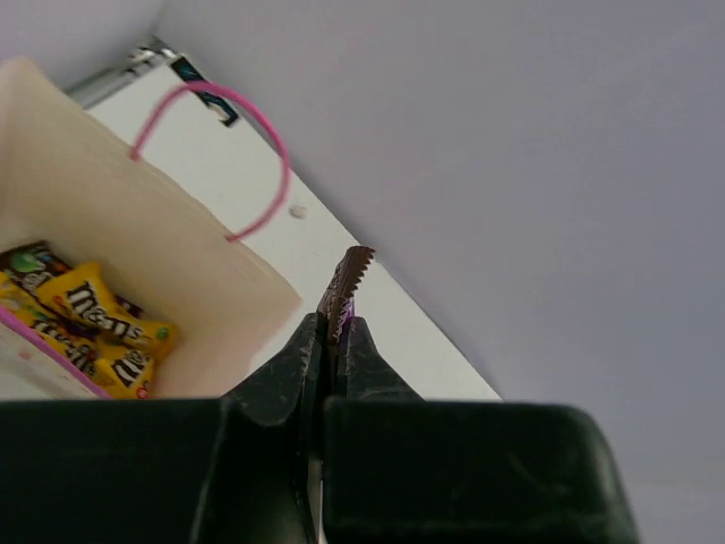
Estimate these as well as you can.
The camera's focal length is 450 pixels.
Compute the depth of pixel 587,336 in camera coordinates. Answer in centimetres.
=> 69.6 cm
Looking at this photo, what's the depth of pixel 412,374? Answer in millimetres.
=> 750 mm
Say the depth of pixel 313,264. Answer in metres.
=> 0.672 m
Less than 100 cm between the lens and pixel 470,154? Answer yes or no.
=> Yes
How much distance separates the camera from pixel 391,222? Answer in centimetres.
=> 70.2 cm
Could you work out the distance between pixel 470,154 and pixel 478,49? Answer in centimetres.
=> 12.8 cm
